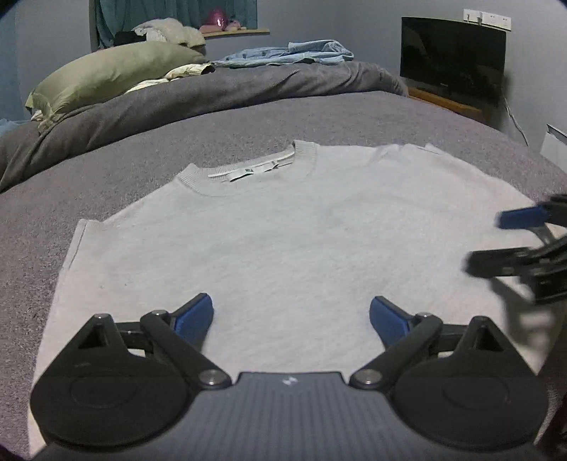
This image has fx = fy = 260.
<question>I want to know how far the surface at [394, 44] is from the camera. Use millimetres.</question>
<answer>1672 mm</answer>
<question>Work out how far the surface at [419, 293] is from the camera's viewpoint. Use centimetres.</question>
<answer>17.1 cm</answer>
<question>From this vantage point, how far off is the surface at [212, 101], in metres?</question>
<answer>0.679 m</answer>
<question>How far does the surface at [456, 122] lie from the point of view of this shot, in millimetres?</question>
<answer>579 mm</answer>
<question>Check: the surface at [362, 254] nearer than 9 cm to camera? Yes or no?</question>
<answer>no</answer>
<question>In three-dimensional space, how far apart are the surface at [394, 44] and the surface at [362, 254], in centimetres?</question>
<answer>236.4 cm</answer>
